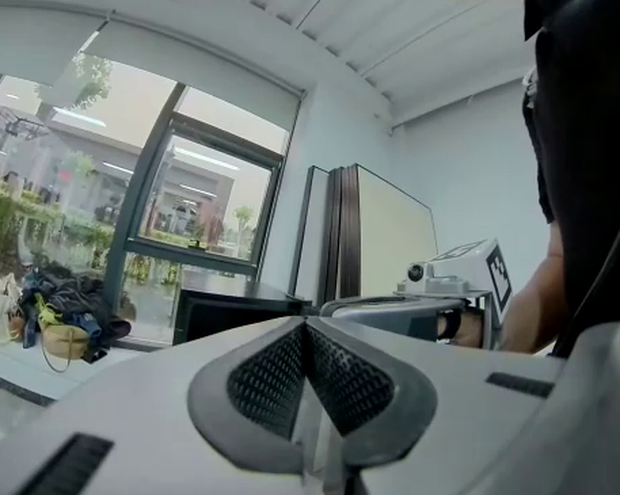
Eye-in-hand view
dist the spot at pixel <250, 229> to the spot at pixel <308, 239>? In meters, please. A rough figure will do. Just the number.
0.5

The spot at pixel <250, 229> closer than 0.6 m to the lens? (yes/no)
No.

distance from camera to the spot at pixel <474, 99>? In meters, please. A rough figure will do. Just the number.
1.2

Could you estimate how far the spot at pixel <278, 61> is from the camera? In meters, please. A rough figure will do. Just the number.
1.2

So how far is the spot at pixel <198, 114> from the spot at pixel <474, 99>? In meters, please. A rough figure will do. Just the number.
2.3

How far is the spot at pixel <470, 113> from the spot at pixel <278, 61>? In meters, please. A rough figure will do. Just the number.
1.7

